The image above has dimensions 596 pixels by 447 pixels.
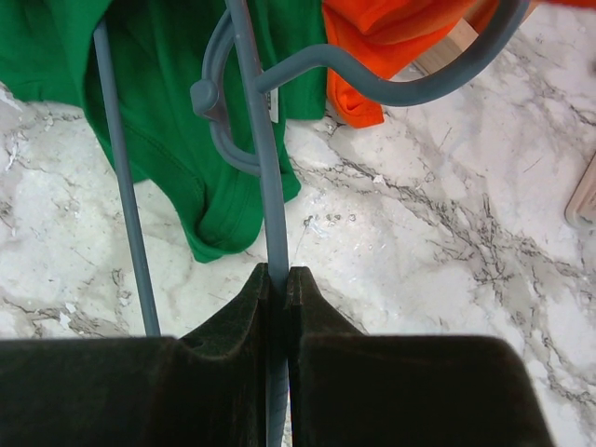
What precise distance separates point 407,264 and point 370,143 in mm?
103

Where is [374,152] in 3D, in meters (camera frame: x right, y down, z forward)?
(0.059, -0.058, 0.290)

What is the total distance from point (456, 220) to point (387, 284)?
7.9 centimetres

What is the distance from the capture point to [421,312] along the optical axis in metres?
0.308

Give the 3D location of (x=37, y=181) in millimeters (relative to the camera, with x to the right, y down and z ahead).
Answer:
(-188, -32, 259)

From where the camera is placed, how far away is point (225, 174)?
0.775ft

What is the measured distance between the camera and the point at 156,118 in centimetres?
23.4

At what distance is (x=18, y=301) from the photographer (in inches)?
10.44

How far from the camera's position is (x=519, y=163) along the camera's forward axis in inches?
12.10

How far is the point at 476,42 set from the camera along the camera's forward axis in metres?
0.095

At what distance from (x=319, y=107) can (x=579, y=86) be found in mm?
228

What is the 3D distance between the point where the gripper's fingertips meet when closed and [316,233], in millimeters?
142

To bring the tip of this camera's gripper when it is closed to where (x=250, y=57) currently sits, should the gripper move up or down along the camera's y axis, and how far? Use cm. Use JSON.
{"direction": "up", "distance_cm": 7.8}

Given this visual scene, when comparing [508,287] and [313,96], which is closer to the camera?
[313,96]

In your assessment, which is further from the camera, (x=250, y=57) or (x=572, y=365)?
(x=572, y=365)

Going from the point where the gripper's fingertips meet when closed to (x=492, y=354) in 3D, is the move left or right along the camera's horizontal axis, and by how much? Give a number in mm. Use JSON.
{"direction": "right", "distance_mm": 25}

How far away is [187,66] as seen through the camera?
0.234 m

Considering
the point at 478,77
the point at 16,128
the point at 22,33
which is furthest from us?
the point at 478,77

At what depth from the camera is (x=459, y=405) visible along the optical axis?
0.031 metres

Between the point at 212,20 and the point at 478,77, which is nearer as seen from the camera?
the point at 212,20

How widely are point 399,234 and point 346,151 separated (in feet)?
0.261

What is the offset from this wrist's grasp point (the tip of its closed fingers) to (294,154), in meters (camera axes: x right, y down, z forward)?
(0.003, -0.073, 0.132)

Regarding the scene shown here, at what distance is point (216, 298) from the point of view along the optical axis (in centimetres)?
28.4

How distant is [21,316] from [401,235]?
0.296 m

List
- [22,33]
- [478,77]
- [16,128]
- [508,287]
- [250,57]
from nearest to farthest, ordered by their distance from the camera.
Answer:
[250,57], [22,33], [16,128], [478,77], [508,287]

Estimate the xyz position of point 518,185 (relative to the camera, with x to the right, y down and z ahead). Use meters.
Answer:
(0.186, -0.034, 0.309)

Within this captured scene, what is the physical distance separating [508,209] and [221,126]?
270 mm
